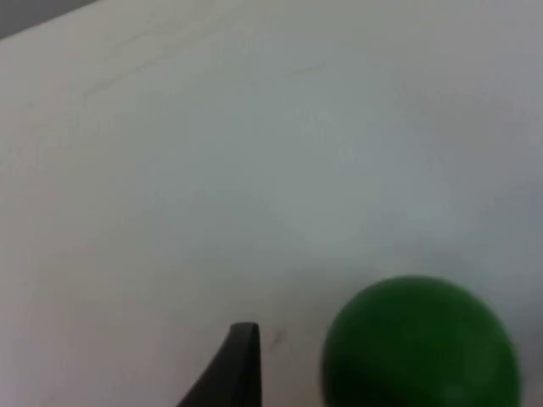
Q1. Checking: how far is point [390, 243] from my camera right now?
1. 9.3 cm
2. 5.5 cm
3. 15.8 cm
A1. 3. 15.8 cm

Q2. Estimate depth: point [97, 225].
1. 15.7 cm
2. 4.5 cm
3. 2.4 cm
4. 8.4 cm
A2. 1. 15.7 cm

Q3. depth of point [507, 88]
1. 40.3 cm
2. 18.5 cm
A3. 2. 18.5 cm

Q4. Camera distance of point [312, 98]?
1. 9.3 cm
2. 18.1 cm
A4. 2. 18.1 cm

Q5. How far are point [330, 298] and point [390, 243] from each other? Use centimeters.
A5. 2.6 cm

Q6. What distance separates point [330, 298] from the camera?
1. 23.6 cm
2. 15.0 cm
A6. 2. 15.0 cm

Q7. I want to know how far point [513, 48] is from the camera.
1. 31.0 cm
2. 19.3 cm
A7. 2. 19.3 cm

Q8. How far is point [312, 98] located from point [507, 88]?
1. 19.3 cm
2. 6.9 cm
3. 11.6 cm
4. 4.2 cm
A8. 2. 6.9 cm

